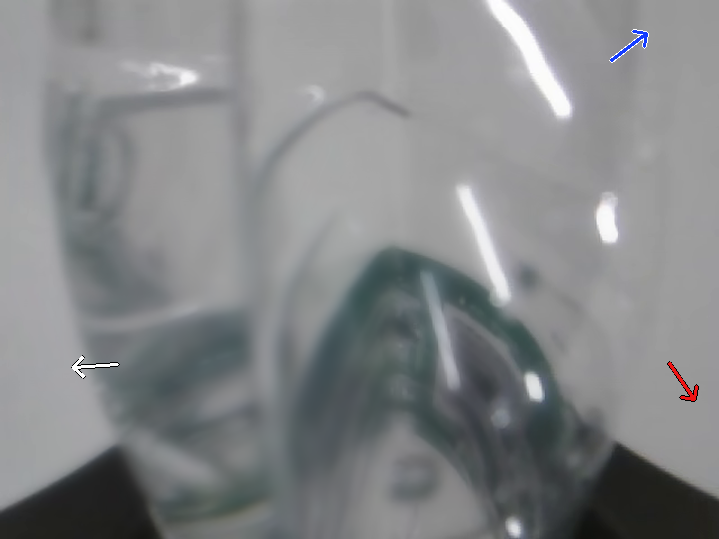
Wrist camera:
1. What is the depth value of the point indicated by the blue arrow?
That's 32.1 centimetres.
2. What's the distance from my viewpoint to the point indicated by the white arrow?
I'd say 36.9 centimetres.
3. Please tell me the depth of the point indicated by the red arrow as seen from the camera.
Around 31.0 centimetres.
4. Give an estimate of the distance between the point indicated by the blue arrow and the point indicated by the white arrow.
Looks like 41.3 centimetres.
